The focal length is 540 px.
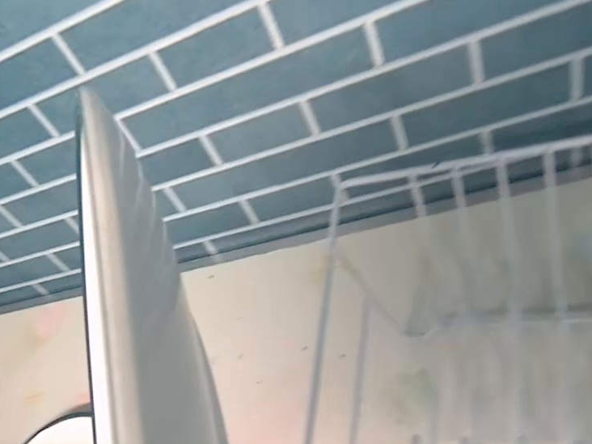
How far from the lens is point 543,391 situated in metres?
0.381

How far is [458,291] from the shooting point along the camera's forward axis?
44.8 centimetres

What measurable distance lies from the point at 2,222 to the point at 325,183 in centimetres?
35.7

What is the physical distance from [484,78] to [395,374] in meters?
0.218

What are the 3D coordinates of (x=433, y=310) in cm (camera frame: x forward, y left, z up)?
(44.5, -10.4, -6.8)

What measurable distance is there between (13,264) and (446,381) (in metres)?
0.507

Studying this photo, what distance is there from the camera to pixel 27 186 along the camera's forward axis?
1.746 feet

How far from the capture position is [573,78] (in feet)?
1.460

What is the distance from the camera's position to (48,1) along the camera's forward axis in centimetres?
39.5

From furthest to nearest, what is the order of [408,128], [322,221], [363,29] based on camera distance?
[322,221] > [408,128] > [363,29]

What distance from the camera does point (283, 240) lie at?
0.560 m

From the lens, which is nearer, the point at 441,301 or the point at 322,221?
the point at 441,301

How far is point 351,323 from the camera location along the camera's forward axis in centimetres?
46.4

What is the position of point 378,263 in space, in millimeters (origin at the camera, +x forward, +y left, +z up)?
(492, -68, -37)

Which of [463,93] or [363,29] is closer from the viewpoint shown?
[363,29]

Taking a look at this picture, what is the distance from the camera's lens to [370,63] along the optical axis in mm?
434

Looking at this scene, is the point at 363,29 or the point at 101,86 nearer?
the point at 363,29

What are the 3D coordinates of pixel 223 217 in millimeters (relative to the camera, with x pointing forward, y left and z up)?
(559, 77, 1)

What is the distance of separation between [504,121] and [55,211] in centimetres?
43.3

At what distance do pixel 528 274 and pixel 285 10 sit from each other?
25.5cm

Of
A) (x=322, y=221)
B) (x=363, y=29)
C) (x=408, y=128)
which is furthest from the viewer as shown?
(x=322, y=221)

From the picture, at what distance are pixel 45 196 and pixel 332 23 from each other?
331 mm

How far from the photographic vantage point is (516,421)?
375 mm
